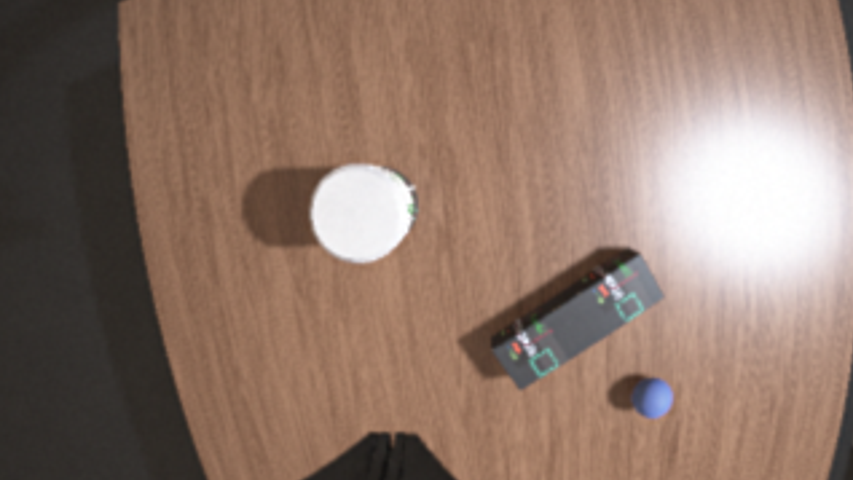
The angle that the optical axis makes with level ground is 81 degrees.
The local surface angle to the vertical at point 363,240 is 89 degrees.
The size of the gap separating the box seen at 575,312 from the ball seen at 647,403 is 0.075m.
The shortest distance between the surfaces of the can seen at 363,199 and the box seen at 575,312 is 0.131m.
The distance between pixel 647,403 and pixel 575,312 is 0.126m.
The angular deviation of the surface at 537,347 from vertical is 90 degrees.
